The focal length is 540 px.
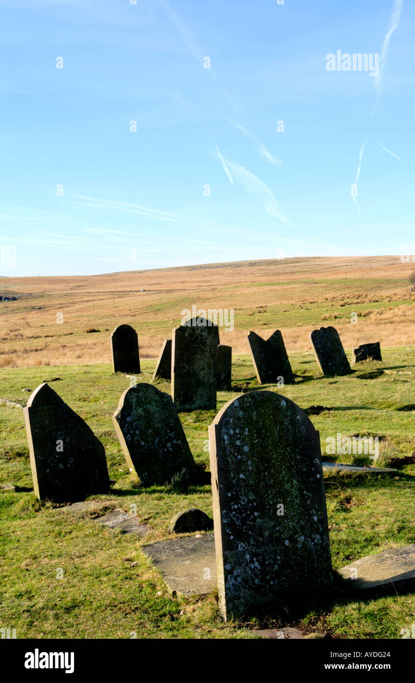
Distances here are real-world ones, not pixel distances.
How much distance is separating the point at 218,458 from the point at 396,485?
4329mm

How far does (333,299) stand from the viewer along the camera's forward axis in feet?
200

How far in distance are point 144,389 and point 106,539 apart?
3144 mm

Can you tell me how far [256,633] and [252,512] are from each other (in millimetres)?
1010

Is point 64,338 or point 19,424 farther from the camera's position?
point 64,338

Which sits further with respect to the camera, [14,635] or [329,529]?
[329,529]

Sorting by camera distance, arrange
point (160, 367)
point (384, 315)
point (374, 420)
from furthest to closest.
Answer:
point (384, 315) → point (160, 367) → point (374, 420)

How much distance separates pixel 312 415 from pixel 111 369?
11.8 meters

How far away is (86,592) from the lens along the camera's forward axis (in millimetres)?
5648

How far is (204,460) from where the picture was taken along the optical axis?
1037 cm

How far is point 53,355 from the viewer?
113 feet

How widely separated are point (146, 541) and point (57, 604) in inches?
62.3

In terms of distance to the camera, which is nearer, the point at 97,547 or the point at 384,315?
the point at 97,547

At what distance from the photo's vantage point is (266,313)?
54688mm

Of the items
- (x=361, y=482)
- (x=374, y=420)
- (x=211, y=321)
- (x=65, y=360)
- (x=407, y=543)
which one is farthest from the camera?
(x=65, y=360)

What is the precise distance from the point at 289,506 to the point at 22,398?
547 inches

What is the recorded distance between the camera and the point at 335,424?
12.4 metres

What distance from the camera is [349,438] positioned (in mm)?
10461

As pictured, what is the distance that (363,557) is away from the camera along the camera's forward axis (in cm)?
582

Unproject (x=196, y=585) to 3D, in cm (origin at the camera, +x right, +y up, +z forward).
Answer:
(-11, -250, 554)

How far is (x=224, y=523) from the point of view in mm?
5016
